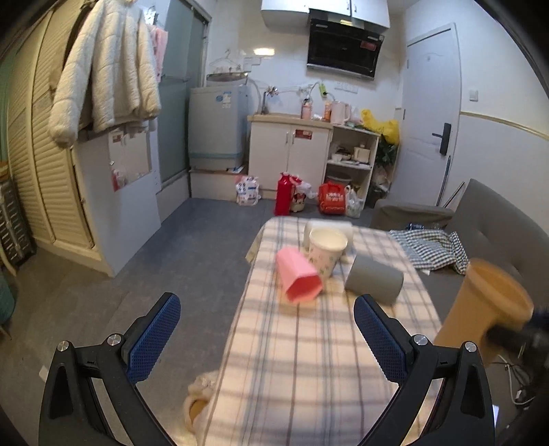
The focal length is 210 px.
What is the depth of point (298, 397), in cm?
20.6
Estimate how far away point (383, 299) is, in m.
0.329
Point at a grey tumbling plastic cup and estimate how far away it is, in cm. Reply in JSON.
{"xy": [376, 279], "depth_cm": 32.8}
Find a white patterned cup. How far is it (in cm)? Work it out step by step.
Position in the image: (326, 242)
Edges: (309, 244), (338, 259)
Size in the image = √((338 − 309)² + (259 − 244)²) = 33 px
Physical size ≈ 6.0 cm
Depth = focal length × physical size / size in the image = 210 × 6.0 / 33 = 38.2 cm
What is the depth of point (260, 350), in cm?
26.7
